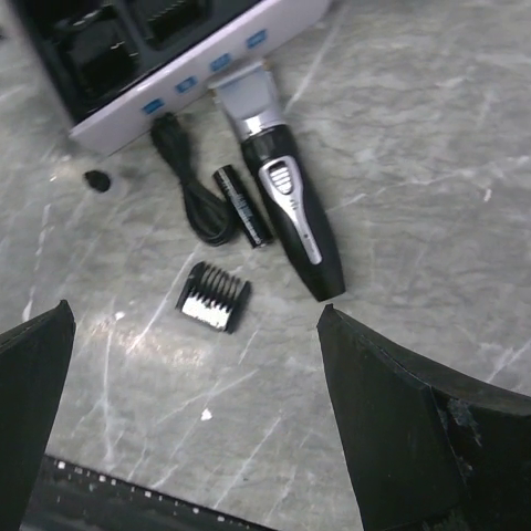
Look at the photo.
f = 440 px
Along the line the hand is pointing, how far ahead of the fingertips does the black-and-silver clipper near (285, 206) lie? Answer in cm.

~13.7 cm

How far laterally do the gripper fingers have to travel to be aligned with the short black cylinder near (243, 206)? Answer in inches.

right by 1.2 in

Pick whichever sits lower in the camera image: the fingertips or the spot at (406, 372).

the spot at (406, 372)

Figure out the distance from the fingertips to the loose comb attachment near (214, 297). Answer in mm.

~187 mm

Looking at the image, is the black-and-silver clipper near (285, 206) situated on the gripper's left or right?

right

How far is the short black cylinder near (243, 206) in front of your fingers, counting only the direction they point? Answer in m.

~0.158 m

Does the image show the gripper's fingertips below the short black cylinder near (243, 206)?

yes

